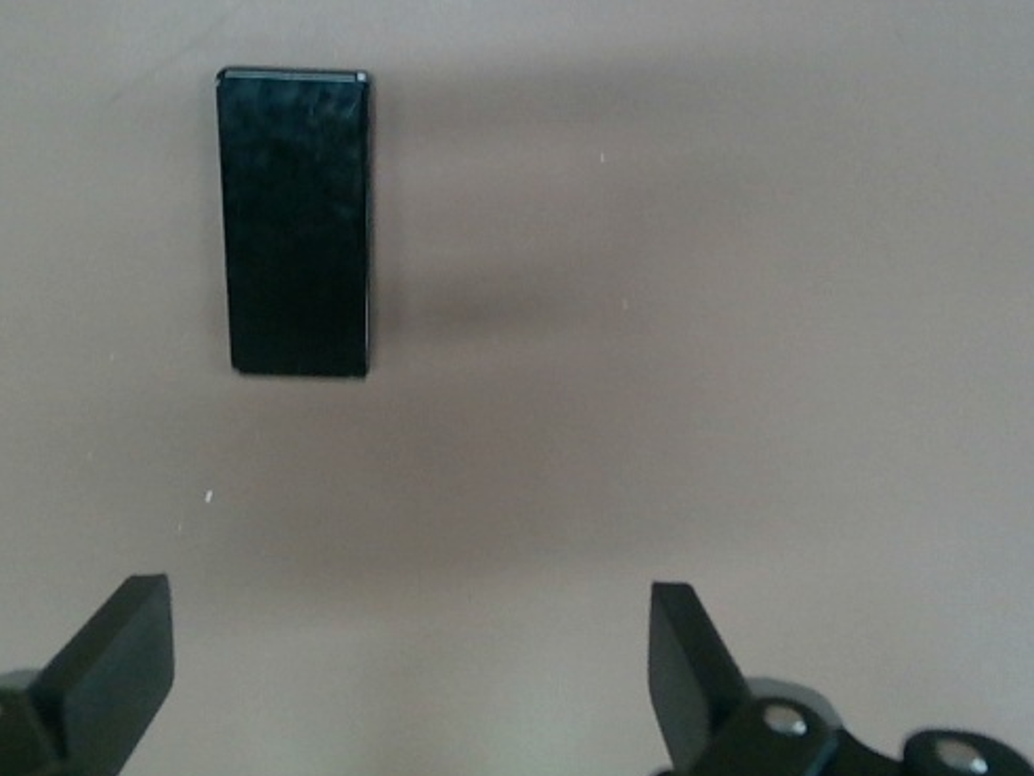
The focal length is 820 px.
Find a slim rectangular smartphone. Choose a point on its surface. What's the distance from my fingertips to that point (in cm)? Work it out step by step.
Where the fingertips would meet: at (418, 600), depth ~ 16.4 cm
Slim rectangular smartphone: at (291, 123), depth ~ 38.0 cm
Forward = object depth - fingertip depth = 38.0 - 16.4 = 21.6 cm
Right of the fingertips ~ -7.4 cm
Down from the fingertips ~ -14.4 cm
Total distance = sqrt(forward**2 + right**2 + down**2) = sqrt(21.6**2 + (-7.4)**2 + (-14.4)**2) = 27.0 cm
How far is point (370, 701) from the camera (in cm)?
52.0
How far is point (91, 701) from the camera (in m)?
0.118
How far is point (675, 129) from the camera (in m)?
0.399
